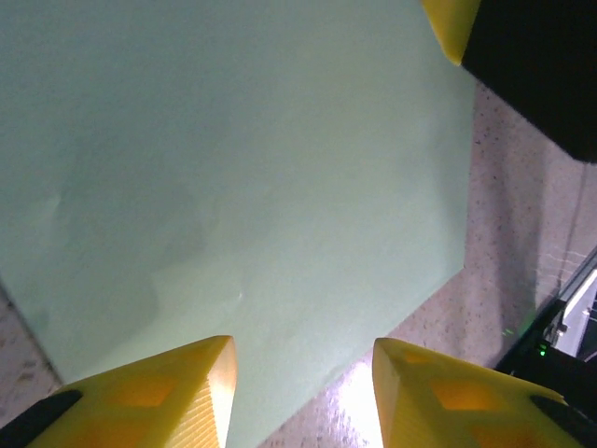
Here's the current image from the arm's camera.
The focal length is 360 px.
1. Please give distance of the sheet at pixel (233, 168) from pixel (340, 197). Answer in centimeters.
Roughly 4.7 centimetres.
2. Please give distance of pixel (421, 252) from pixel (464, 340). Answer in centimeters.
Roughly 11.6 centimetres.
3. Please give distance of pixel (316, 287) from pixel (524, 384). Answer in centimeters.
Roughly 8.0 centimetres.
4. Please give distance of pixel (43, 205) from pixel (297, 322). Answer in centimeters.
Roughly 9.1 centimetres.
